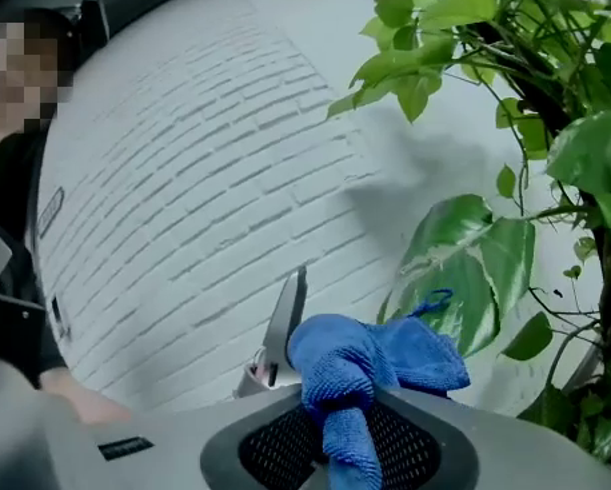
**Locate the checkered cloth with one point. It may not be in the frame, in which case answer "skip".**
skip

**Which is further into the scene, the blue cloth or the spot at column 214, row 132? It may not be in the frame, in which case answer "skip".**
the spot at column 214, row 132

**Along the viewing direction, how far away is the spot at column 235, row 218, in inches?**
~20.7 inches

